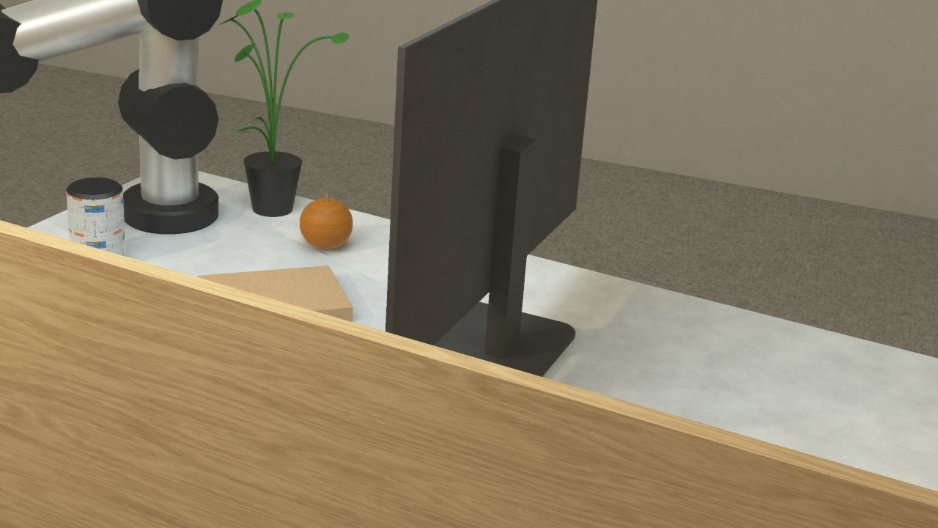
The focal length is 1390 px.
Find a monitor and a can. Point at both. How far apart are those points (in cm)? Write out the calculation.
Monitor: at (485, 174), depth ≈ 158.8 cm
Can: at (97, 214), depth ≈ 185.7 cm
Gap across the image ≈ 51.8 cm
Depth gap = 185.7 − 158.8 = 26.9 cm
Total distance = √(gap across the image² + depth gap²) = √(51.8² + 26.9²) = 58.4 cm
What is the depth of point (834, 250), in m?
4.29
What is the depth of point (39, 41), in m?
1.93
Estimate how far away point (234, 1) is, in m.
5.16
